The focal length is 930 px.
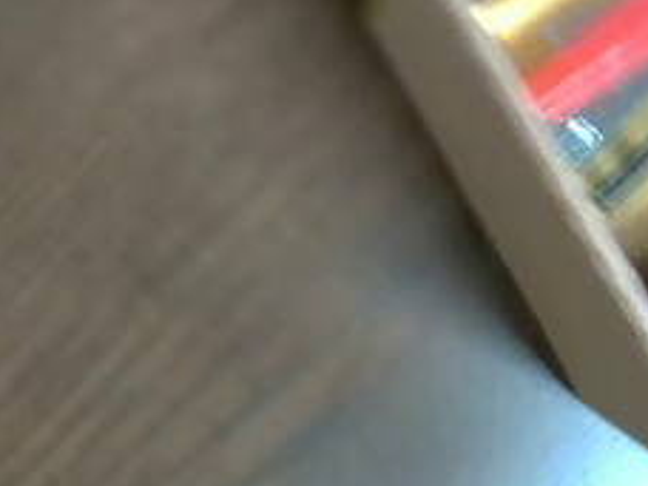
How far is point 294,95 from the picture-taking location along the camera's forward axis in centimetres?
28.9

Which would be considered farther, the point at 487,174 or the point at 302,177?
the point at 302,177

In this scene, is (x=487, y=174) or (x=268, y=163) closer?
(x=487, y=174)

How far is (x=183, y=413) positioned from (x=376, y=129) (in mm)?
107

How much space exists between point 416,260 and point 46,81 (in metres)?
0.128

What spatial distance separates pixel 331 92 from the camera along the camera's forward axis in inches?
11.41

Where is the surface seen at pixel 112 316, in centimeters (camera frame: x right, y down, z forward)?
(-6.8, 2.3, 28.8)

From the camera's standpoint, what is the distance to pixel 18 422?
11.35 inches

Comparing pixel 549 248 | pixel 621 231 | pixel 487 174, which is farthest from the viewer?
pixel 621 231

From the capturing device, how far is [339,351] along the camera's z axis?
29.1cm

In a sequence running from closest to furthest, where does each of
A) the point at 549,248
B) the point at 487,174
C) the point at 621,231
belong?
the point at 549,248 < the point at 487,174 < the point at 621,231

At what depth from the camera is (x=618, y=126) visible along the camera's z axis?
262mm

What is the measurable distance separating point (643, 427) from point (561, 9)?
11.7cm

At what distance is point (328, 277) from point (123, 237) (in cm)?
6.5

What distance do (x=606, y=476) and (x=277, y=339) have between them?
0.347 ft

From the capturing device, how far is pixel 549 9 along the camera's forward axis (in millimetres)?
279

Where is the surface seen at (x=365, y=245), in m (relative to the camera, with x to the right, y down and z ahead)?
(0.011, 0.001, 0.291)

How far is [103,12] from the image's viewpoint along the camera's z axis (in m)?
0.287

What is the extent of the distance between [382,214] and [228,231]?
47 millimetres

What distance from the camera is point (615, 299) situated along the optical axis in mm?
194

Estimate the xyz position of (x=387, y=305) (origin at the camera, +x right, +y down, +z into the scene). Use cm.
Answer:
(1.8, 1.9, 29.2)

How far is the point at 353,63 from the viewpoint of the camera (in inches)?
11.41
